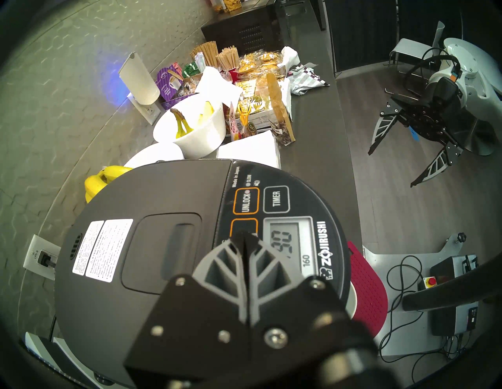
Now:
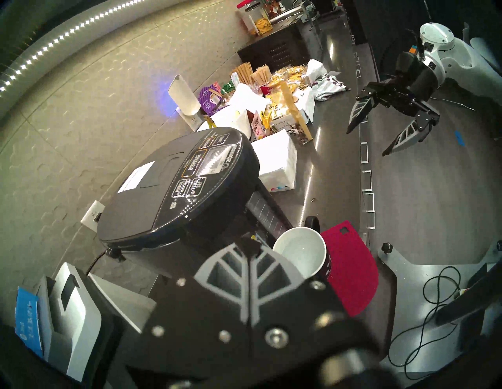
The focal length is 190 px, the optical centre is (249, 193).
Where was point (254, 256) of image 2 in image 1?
on the gripper
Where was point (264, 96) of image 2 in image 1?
[234, 83]
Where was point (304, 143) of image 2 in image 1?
[286, 145]
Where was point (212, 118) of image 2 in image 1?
[177, 109]
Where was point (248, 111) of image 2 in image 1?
[223, 105]
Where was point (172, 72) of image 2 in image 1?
[123, 48]
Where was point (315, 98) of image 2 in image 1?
[292, 91]
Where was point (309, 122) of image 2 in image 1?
[290, 119]
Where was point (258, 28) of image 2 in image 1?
[226, 4]
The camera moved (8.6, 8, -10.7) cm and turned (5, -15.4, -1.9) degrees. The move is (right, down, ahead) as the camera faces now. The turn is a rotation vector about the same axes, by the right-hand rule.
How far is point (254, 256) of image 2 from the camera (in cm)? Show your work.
In image 1: it moves with the camera, so can't triangulate
Depth by eye ≈ 9.6 cm
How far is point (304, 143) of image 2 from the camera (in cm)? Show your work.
In image 1: (286, 145)
Lens distortion: small
Corrected for the turn = (286, 145) rotated by (-5, 15.4, 1.9) degrees = (344, 161)
Shift in x = 344 − 304 = 40 px
Pixels from centre = 344 − 249 = 95 px
Depth = (focal length × move right − pixels from centre × move ahead) ÷ shift = (190 × 8.6 − 95 × (-10.7)) ÷ 40 = (1634 − (-1016.5)) ÷ 40 = 2650.5 ÷ 40 = 66.3 cm
